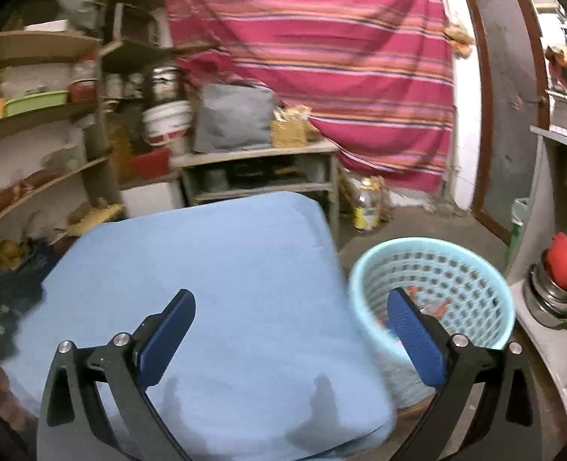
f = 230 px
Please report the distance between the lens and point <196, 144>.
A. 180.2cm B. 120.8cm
B
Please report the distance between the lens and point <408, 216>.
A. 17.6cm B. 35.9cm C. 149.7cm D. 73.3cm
C
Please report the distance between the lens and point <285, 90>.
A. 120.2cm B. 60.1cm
A
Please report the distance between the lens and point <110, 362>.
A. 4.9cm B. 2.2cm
A
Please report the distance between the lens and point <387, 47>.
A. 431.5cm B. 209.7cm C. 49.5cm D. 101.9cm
D
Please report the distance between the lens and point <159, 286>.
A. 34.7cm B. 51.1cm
A
